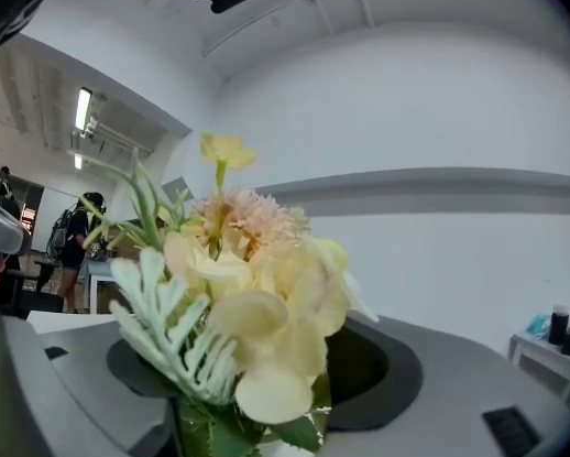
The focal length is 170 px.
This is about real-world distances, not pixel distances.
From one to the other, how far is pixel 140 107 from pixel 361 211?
178.3 centimetres

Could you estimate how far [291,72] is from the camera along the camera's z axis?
3.498 ft

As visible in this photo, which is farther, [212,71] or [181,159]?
[212,71]

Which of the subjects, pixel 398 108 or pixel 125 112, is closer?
pixel 398 108

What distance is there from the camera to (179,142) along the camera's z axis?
49.73 inches

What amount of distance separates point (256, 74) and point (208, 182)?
4.005ft

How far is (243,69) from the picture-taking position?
1.414 metres

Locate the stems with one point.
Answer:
(229,441)

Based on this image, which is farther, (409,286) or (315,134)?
(315,134)

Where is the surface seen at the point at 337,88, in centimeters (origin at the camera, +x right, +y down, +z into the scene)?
(35.6, -86.3, 85.0)

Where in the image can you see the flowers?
[239, 290]

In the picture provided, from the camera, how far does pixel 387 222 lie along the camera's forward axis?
73.7 centimetres

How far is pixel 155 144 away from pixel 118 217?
1805mm

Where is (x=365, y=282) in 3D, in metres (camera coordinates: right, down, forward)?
(0.377, 0.247, 0.734)

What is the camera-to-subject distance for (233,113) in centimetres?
124.8

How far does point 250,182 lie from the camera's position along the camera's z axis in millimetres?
987

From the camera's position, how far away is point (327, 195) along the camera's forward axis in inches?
35.12

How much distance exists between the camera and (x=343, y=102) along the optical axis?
0.814 metres

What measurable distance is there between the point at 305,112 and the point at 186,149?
3.240 ft
